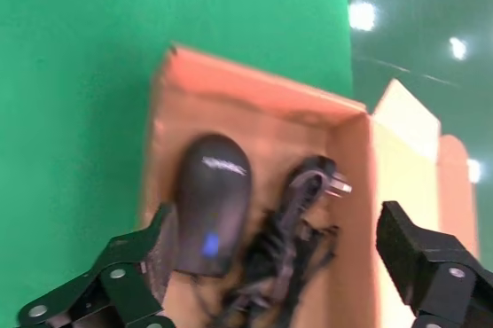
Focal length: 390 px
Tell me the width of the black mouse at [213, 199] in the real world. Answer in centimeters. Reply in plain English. A gripper closing on the black mouse at [213, 199] needs an opening of about 5.0 cm.
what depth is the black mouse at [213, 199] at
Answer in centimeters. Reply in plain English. Measured from the camera, the black mouse at [213, 199] is 25.1 cm away.
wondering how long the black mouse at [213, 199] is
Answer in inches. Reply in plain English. The estimate for the length of the black mouse at [213, 199] is 3.7 in.
